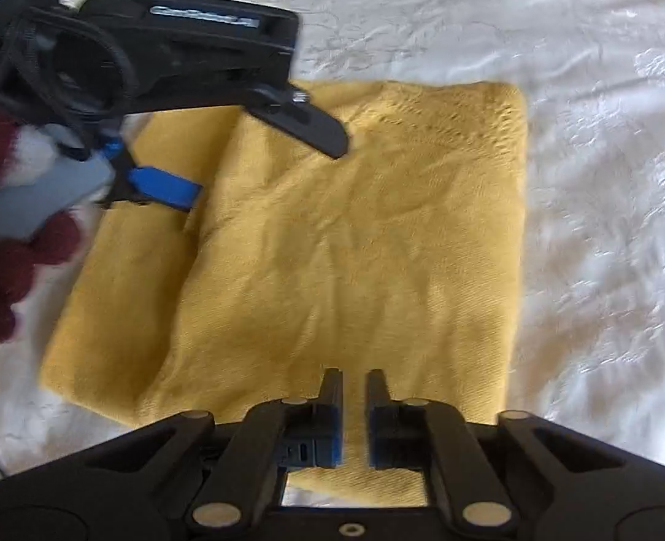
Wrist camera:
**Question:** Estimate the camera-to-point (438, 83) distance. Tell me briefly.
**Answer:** Somewhere near 11.0 in.

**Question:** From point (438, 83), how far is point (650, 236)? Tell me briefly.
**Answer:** They're about 6.5 in apart.

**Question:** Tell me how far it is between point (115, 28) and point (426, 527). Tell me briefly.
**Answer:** roughly 5.9 in

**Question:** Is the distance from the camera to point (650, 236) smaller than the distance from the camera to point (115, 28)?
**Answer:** No

